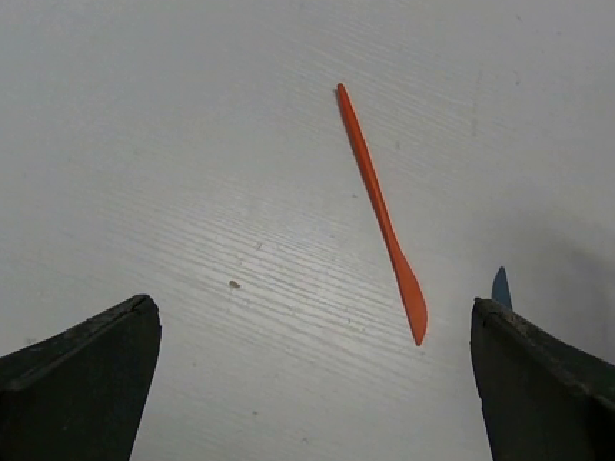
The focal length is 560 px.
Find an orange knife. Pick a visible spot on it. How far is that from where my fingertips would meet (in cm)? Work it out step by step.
Where the fingertips would meet: at (312, 310), depth ≈ 14.9 cm
Orange knife: at (379, 214), depth ≈ 38.3 cm
Forward = object depth - fingertip depth = 38.3 - 14.9 = 23.4 cm
Right of the fingertips ≈ 3.8 cm
Down from the fingertips ≈ -3.9 cm
Distance = sqrt(forward^2 + right^2 + down^2) = sqrt(23.4^2 + 3.8^2 + (-3.9)^2) = 24.0 cm
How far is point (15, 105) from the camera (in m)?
0.347
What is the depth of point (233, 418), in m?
0.334
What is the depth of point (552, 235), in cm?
41.4
